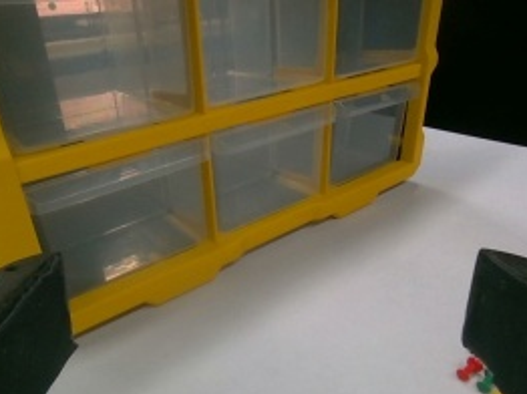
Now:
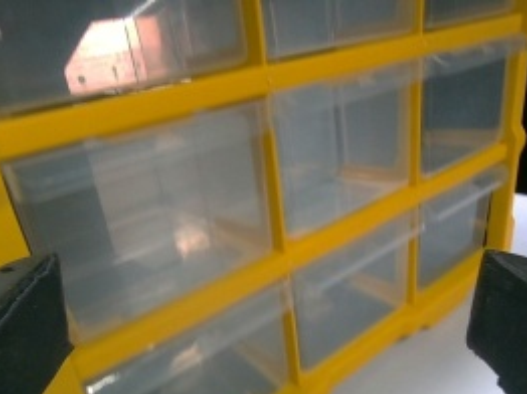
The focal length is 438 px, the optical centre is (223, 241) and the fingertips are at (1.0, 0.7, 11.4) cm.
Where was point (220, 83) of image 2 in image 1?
out of view
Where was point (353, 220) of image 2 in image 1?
[269, 101]
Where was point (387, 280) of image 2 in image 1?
[305, 175]
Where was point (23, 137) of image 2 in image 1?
out of view
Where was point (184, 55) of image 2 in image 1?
out of view
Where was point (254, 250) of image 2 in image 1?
[178, 110]
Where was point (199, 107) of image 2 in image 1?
out of view
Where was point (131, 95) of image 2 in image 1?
out of view
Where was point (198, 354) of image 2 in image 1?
[124, 182]
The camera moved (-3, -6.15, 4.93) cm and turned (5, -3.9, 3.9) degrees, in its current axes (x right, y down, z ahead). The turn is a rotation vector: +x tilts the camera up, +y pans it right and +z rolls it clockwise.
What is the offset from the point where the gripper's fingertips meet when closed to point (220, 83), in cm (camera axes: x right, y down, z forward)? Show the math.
Same point in image 1: out of view, so can't triangulate
Depth ≈ 18.4 cm
Right of the camera = (x - centre x) * depth / focal length = (220 - 223) * 18.4 / 438 = -0.1 cm
Down from the camera = (y - centre y) * depth / focal length = (83 - 241) * 18.4 / 438 = -6.6 cm
From the fingertips = (right, down, depth) - fingertips = (-0.1, -6.6, 18.4) - (1.0, 0.7, 11.4) = (-1.1, -7.3, 7.0) cm
Would closing now pinch that exact spot? no
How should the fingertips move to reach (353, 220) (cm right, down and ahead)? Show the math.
Same point in image 1: (269, 101)
Lens distortion: small
Without the rotation = (269, 101) rotated by (-5, 3.9, -3.9) degrees = (290, 137)
Parallax in y = 137 - 220 = -83 px
Pixels from centre = 137 - 241 = -104 px
Depth = (focal length * move down - pixels from centre * move ahead) / parallax = (438 * (-6.15) - (-104) * 4.93) / (-83) = (-2693.7 - (-512.72)) / (-83) = -2180.98 / (-83) = 26.3 cm
Right of the camera = (x - centre x) * depth / focal length = (353 - 223) * 26.3 / 438 = 7.8 cm
Down from the camera = (y - centre y) * depth / focal length = (220 - 241) * 26.3 / 438 = -1.3 cm
From the fingertips = (right, down, depth) - fingertips = (7.8, -1.3, 26.3) - (1.0, 0.7, 11.4) = (6.8, -2.0, 14.9) cm
Would closing now pinch that exact spot? no
